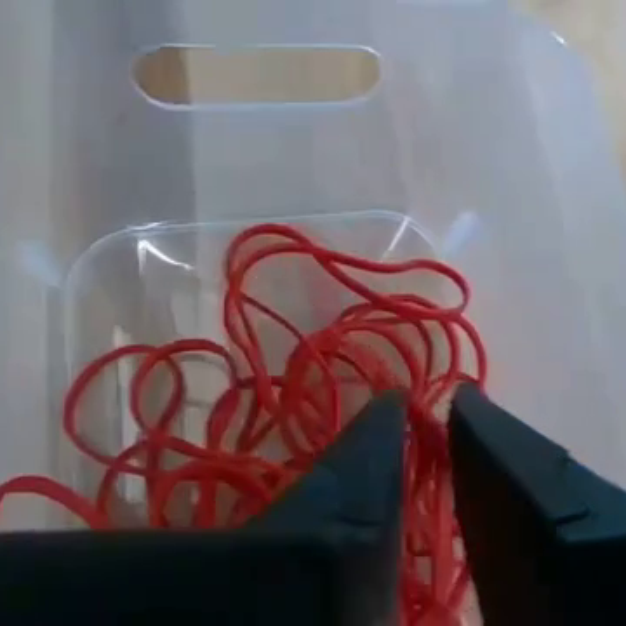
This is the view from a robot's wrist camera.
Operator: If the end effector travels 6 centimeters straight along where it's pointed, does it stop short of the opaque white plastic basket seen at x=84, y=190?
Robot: Yes
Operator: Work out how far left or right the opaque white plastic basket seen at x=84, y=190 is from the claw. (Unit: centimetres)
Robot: 10.3 centimeters to the left
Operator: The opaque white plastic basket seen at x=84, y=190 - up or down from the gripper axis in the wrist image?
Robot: Up
